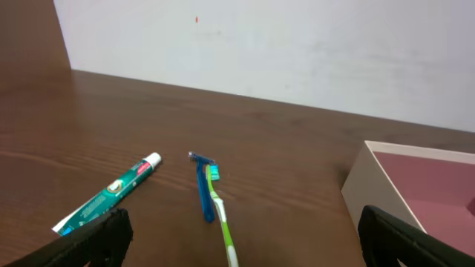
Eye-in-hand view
Which direction, left or right, in the camera's frame, would you tell someone to slide the gripper so it sits level with the white cap at (154,159) side to side?
Answer: left
A stop to keep the teal toothpaste tube from being dragged toward the gripper should go on which side of the teal toothpaste tube, right or left, in the camera's view?
Answer: right
Imagine arms parked at each side of the frame. Which arm, right or left, would need to stretch more to reach the teal toothpaste tube?
Answer: right
